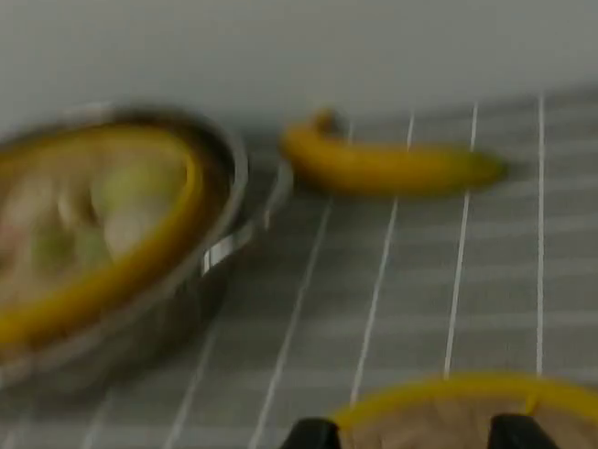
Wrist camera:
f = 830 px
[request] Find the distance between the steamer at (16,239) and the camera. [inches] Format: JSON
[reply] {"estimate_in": 21.7}
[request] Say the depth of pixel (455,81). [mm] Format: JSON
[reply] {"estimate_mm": 615}
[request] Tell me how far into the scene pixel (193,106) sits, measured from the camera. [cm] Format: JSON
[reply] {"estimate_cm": 68.6}
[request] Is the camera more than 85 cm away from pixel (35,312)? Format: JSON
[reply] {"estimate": false}
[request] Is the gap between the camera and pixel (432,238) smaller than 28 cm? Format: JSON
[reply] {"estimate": false}
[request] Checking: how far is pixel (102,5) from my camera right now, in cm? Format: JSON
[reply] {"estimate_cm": 63.0}
